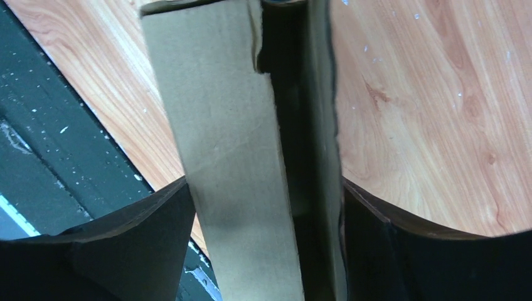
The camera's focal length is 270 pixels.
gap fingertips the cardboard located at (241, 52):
7 centimeters
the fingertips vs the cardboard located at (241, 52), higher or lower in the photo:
lower
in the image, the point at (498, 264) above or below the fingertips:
below
